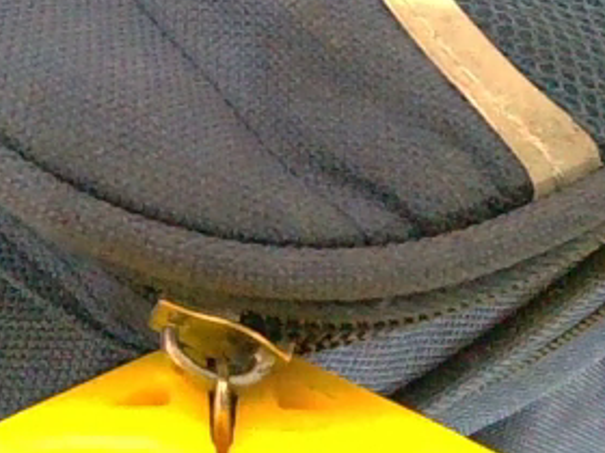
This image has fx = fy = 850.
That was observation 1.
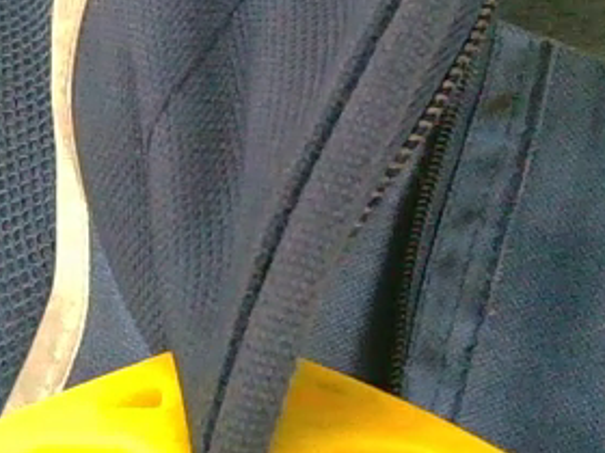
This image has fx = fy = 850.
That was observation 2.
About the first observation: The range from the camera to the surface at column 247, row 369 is 9cm.
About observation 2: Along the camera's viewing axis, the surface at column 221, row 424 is 7cm out.
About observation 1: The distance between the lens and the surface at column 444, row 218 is 9cm.
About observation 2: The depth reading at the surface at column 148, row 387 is 8cm.
